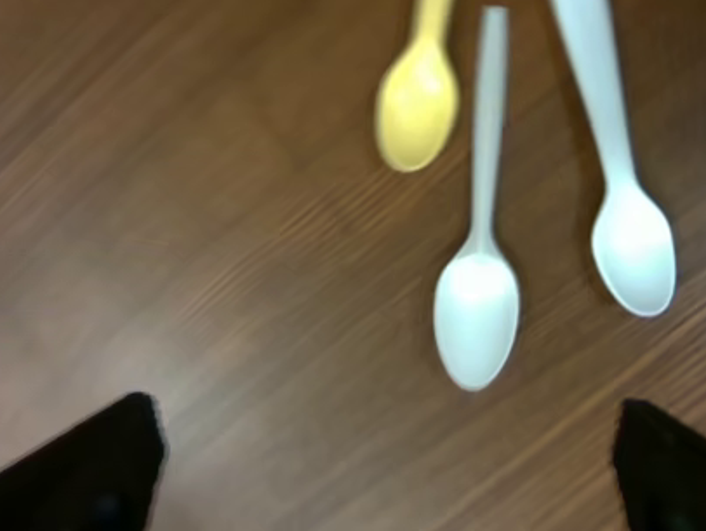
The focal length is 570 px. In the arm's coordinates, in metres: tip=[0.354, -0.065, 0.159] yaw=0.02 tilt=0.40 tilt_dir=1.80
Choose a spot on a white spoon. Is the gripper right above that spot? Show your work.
White spoon: pixel (632, 237)
Going straight down, the gripper lands at: (419, 278)
Error right in the picture: about 0.093 m
Error up in the picture: about 0.021 m
Picture right, in the arm's axes = (cos(yaw), sin(yaw)) = (cos(0.02), sin(0.02)) = (1.000, 0.020)
Picture up, in the arm's axes = (-sin(yaw), cos(yaw)) = (-0.020, 1.000)
Move = error right * picture right + error up * picture up = 0.093 * (1.000, 0.020) + 0.021 * (-0.020, 1.000) = (0.093, 0.023) m
Goal = tip + move = (0.354, -0.065) + (0.093, 0.023) = (0.447, -0.042) m
Length of the move = sqrt(0.093^2 + 0.023^2) = 0.096 m
Lined up (within 0.02 m)? 0.096 >= 0.02, so no
